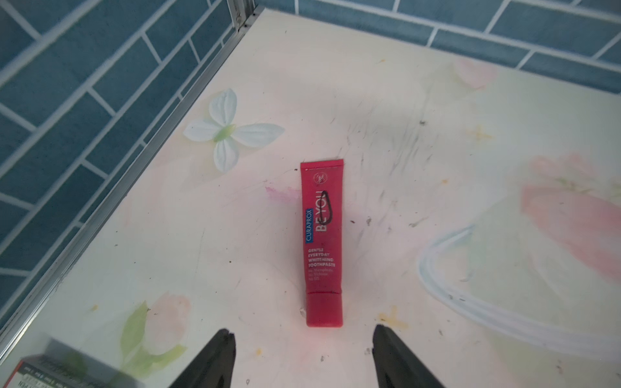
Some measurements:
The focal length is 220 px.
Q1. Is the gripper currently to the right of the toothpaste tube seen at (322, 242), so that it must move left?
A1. No.

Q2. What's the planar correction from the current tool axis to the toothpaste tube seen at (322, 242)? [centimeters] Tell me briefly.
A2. Shift 2 centimetres right and 3 centimetres down.

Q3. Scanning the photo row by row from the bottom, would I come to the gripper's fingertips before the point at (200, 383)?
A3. No.

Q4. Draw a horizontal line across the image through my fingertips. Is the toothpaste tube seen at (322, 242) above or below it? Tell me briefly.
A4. The toothpaste tube seen at (322, 242) appears above the fingertips in the image.

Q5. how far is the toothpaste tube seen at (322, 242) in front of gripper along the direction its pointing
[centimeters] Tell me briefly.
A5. About 10 centimetres, forward only.

